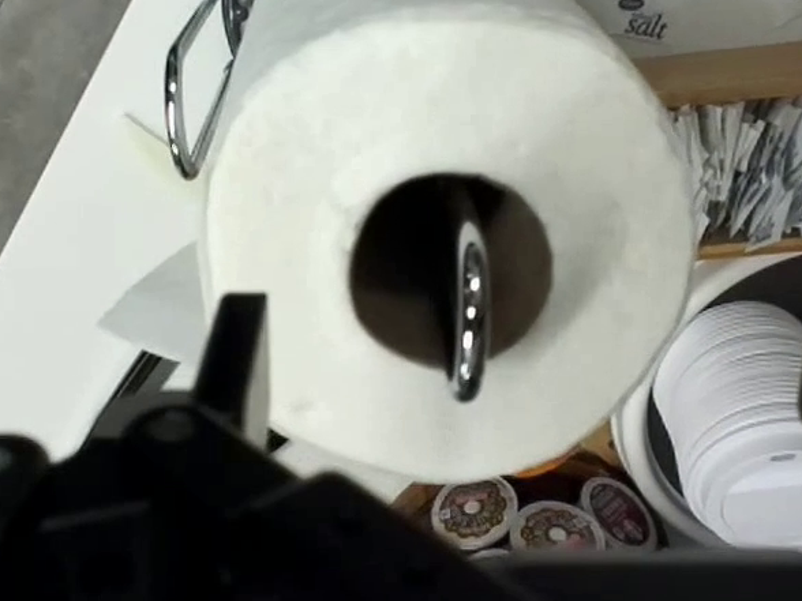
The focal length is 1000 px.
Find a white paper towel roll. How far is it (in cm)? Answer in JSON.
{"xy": [427, 66], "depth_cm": 18.7}
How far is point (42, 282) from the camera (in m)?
0.569
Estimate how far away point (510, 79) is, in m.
0.189
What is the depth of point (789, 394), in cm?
47.9
